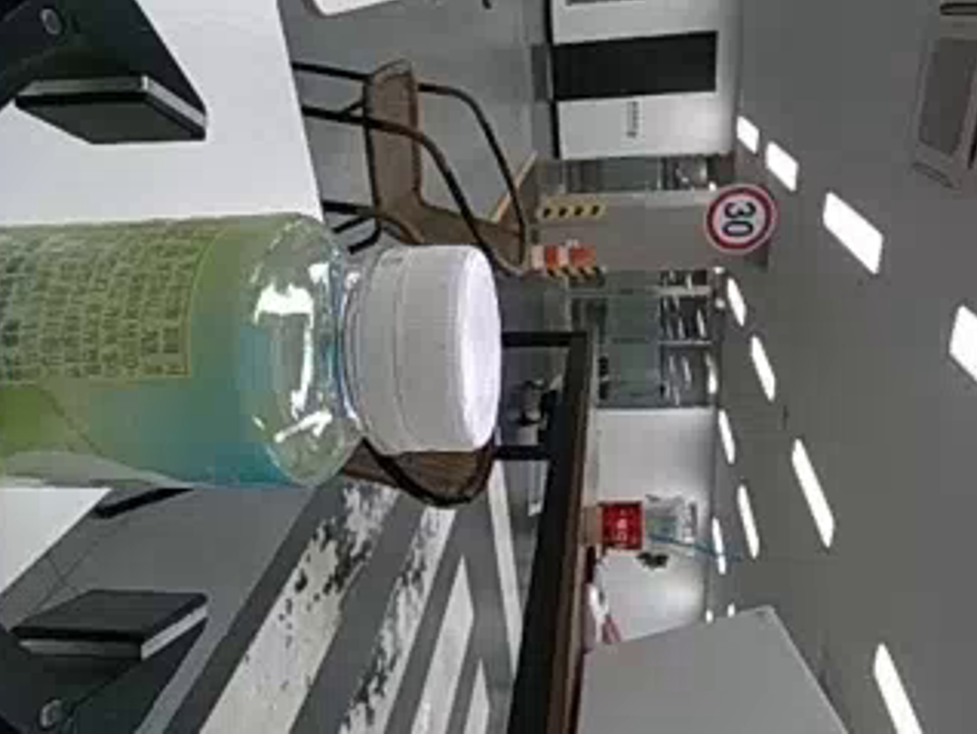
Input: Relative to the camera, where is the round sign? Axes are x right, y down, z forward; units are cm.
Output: (148.9, -102.0, 444.8)
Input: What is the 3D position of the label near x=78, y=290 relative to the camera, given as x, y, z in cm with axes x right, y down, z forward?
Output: (-7.6, -1.2, 11.4)
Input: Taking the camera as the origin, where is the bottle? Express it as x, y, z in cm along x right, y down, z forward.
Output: (-5.3, -0.1, 10.9)
